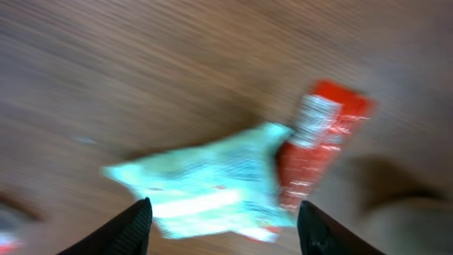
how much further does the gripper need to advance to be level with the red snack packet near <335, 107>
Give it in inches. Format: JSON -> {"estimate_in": 2.5}
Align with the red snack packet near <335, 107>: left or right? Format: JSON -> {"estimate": "right"}
